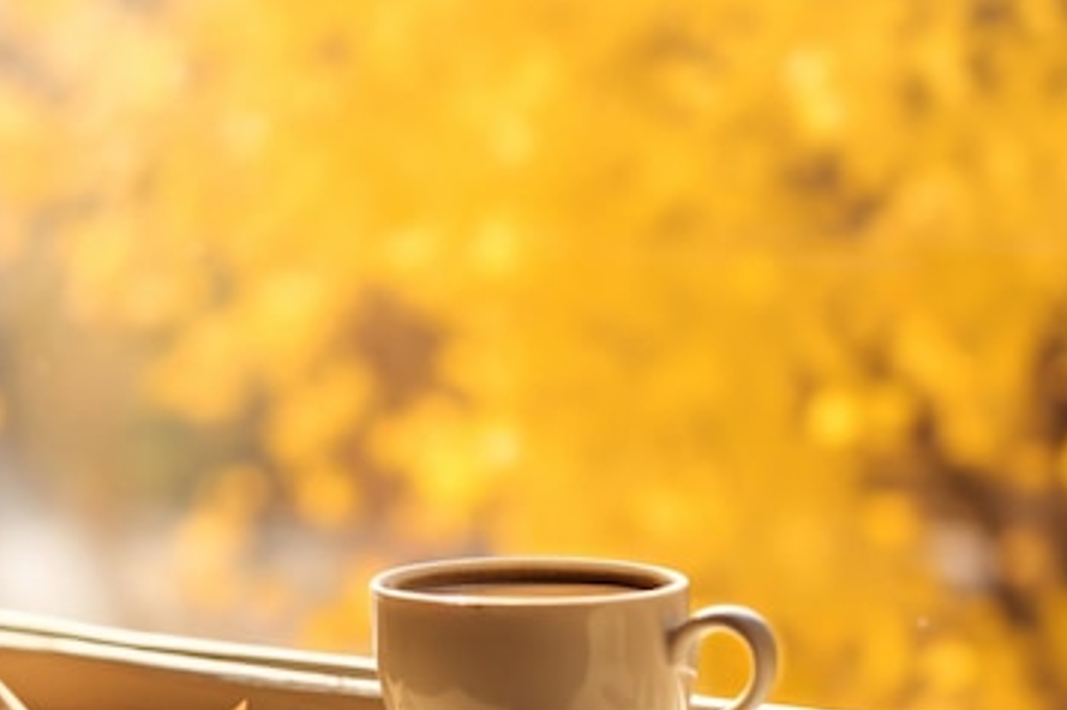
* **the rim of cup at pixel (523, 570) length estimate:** 88 millimeters
